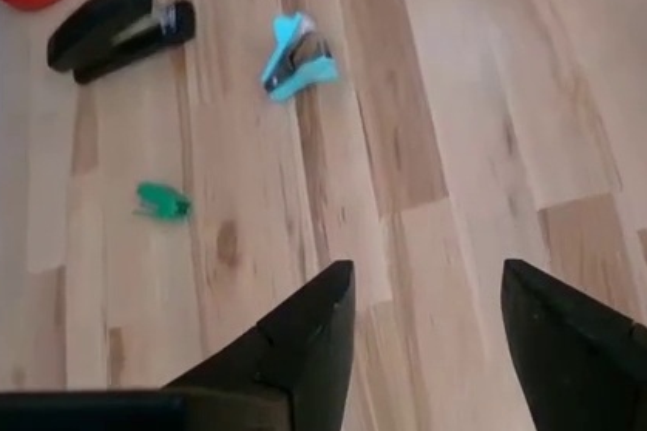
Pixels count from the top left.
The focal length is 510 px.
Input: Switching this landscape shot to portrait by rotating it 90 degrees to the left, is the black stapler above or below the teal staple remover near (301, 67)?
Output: below
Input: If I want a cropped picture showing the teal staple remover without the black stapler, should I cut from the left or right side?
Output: left
